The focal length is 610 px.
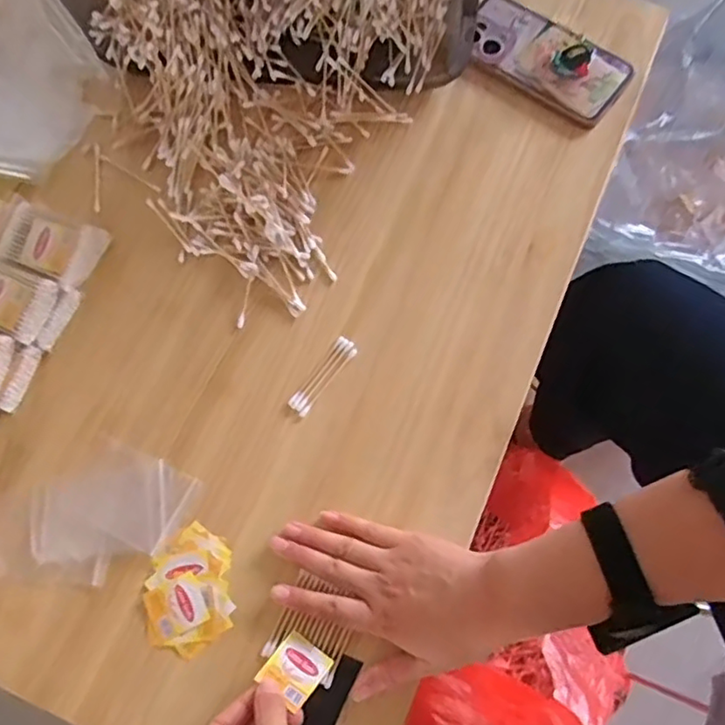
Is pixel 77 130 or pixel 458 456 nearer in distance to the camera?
pixel 458 456

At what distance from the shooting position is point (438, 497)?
18.26 inches

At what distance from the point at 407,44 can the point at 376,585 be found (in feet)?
1.597

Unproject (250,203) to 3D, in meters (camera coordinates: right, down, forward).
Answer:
(-0.095, -0.135, 0.552)

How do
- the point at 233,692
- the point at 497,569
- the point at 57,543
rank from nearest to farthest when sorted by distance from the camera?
1. the point at 497,569
2. the point at 233,692
3. the point at 57,543

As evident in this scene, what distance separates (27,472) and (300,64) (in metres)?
0.443

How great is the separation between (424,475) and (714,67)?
998mm

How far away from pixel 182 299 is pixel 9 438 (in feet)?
0.587

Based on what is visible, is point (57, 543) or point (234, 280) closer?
point (57, 543)

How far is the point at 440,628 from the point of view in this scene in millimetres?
399

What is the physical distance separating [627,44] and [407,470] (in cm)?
46.7

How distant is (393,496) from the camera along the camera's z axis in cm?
47.1

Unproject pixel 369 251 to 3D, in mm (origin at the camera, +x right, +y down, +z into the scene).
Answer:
(8, -96, 550)

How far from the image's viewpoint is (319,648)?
1.418 ft

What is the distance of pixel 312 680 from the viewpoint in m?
0.419

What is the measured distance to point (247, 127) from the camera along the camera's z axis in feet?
1.975

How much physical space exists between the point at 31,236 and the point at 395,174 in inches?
12.50

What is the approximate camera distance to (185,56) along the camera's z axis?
60.4 centimetres

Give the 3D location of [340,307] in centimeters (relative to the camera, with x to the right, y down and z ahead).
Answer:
(-1.8, -4.5, 53.1)

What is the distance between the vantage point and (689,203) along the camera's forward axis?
3.404 feet

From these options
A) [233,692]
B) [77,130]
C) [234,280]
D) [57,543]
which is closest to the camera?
[233,692]

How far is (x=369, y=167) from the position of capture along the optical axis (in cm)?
58.0
